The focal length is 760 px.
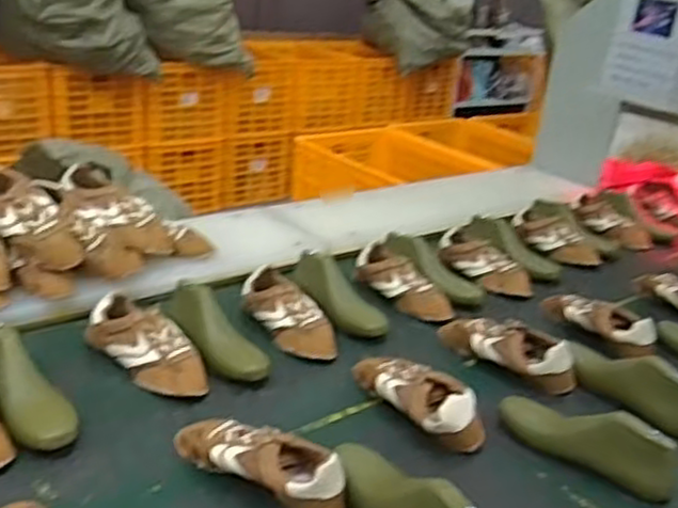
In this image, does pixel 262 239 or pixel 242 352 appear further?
pixel 262 239

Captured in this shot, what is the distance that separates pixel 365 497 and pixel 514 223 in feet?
3.469

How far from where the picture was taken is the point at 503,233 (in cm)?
164.8

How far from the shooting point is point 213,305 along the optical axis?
117.4 cm

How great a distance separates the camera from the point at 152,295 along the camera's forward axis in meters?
1.267

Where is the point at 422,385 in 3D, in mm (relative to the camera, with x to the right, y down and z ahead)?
(116, 183, 1050)

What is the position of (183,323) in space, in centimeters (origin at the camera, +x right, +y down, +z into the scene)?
(-24.2, 11.0, 118.6)

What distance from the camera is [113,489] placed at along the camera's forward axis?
883 mm

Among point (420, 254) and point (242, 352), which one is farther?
point (420, 254)

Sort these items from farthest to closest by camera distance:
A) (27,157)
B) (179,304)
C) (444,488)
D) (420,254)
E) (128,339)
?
(27,157)
(420,254)
(179,304)
(128,339)
(444,488)

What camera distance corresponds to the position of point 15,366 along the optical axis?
0.997 meters

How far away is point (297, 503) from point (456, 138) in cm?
218.4

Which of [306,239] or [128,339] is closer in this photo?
[128,339]

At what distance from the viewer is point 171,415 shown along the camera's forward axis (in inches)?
40.66

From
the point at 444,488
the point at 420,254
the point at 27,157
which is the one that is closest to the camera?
the point at 444,488

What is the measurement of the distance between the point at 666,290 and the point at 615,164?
0.718 metres

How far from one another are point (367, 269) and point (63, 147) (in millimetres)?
791

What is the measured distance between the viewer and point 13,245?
121.1 cm

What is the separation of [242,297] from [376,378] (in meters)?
0.315

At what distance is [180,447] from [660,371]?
0.694 meters

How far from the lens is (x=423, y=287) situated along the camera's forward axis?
1.389 metres

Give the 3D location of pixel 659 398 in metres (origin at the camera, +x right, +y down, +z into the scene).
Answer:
(0.478, 0.217, 1.126)

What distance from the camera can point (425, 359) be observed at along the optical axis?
1.301 meters
